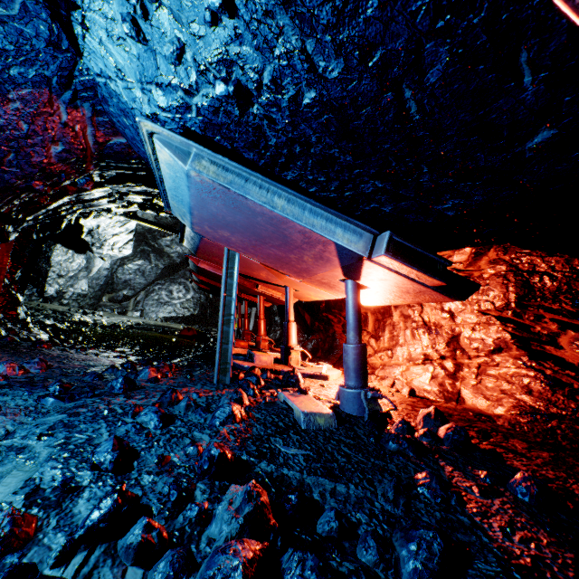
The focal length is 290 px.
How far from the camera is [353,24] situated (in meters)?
1.11

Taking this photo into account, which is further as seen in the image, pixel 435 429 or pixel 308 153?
pixel 435 429

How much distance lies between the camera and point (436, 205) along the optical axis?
75.0 inches

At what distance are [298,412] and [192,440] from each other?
953 mm

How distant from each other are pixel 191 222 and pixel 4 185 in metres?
2.43

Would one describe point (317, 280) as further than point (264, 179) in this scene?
Yes

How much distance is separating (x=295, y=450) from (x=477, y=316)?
3.45 meters

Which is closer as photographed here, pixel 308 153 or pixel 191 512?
pixel 191 512

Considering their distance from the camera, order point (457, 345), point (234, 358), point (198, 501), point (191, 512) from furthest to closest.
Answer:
point (234, 358) → point (457, 345) → point (198, 501) → point (191, 512)

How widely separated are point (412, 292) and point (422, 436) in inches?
51.5

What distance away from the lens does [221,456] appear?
176 centimetres

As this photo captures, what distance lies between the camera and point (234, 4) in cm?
126

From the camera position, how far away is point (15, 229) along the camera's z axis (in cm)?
576

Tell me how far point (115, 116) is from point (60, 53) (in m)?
1.02

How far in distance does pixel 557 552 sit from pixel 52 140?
5.44m

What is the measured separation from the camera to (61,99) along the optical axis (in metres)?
3.16

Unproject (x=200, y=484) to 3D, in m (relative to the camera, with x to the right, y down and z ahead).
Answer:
(-0.51, 1.13, 1.67)

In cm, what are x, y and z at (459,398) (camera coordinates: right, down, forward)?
(254, 163, 434)

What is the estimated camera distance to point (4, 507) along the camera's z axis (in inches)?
52.2

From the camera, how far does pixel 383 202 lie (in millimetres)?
2105

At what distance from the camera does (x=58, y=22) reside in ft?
8.99

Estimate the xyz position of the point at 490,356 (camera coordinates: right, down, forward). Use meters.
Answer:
(2.86, 0.96, 4.11)

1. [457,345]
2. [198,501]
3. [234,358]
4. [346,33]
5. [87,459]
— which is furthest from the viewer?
[234,358]
